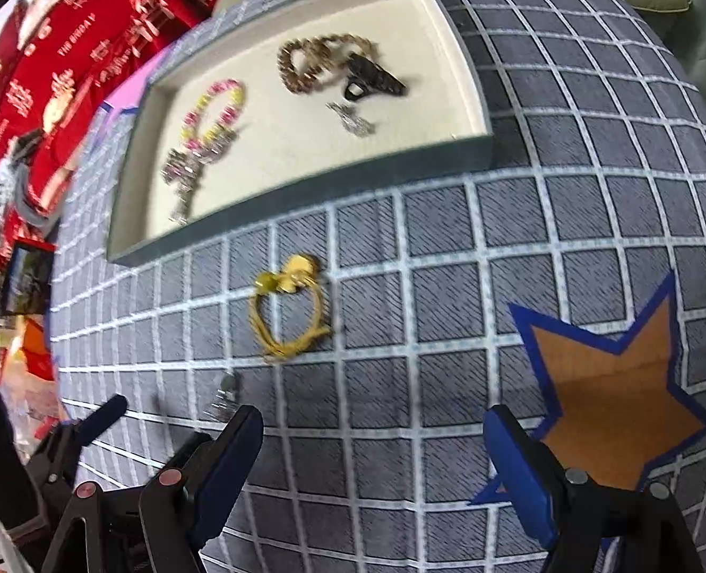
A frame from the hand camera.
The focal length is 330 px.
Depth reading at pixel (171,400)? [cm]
Approximately 20.9 centimeters.
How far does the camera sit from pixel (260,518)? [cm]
Approximately 17.0 centimeters.
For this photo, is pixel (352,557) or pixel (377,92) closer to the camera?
Pixel (352,557).
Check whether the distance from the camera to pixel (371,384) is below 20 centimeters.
Yes.
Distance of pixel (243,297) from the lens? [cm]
Approximately 19.5 centimeters.
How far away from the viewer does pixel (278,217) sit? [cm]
Approximately 19.5 centimeters.
